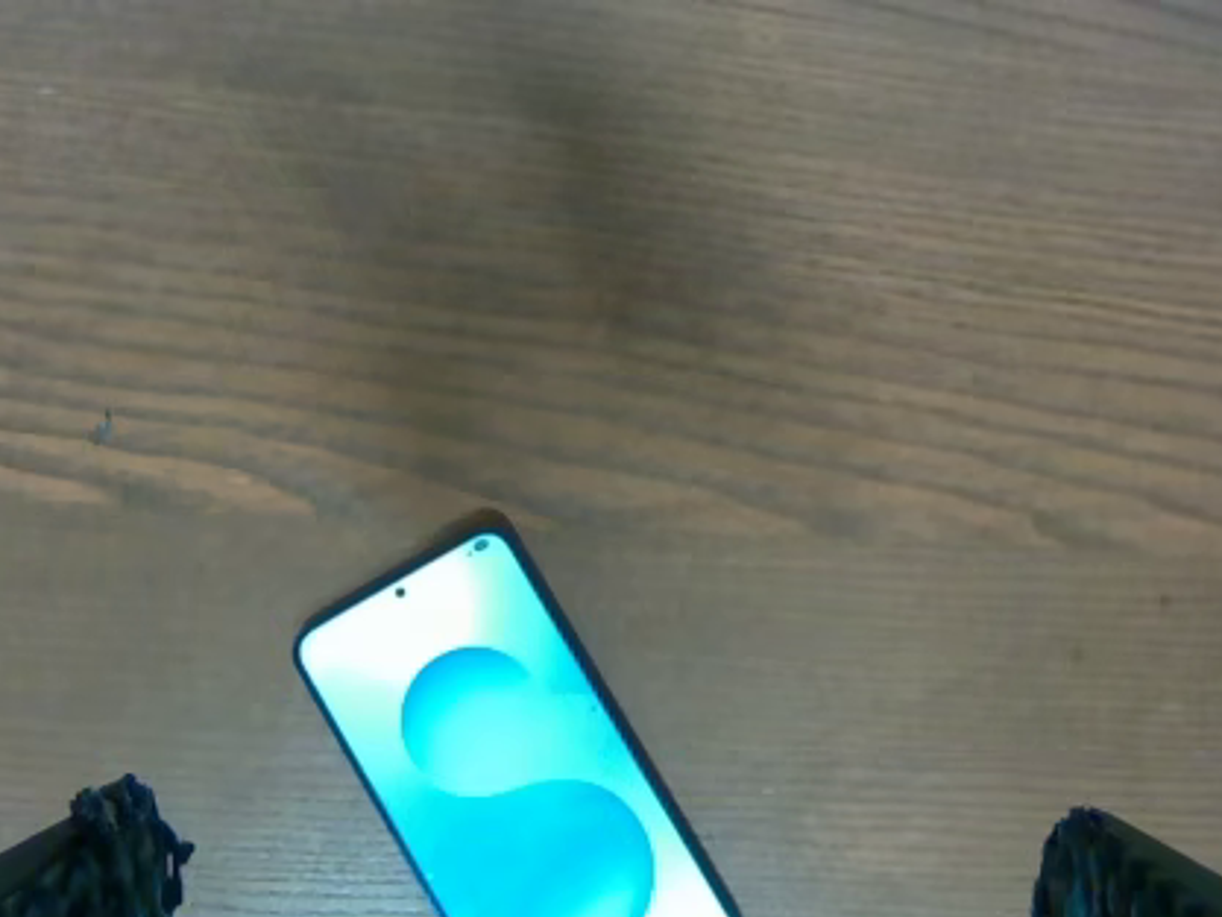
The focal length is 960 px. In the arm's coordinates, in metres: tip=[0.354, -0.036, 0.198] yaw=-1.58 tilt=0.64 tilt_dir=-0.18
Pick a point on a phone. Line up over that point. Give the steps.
Phone: at (569, 877)
Where the gripper would land: (520, 752)
Gap right in the picture ≈ 0.015 m
Gap up in the picture ≈ -0.036 m
Picture right, in the arm's axes = (cos(yaw), sin(yaw)) = (cos(-1.58), sin(-1.58)) = (-0.009, -1.000)
Picture up, in the arm's axes = (-sin(yaw), cos(yaw)) = (1.000, -0.009)
Move = gap right × picture right + gap up × picture up = 0.015 × (-0.009, -1.000) + (-0.036) × (1.000, -0.009) = (-0.036, -0.015) m
Goal = tip + move = (0.354, -0.036) + (-0.036, -0.015) = (0.318, -0.051) m
Length of the move = √((-0.036)² + (-0.015)²) = 0.039 m
Lined up before moving (within 0.02 m)? 0.039 ≥ 0.02, so no
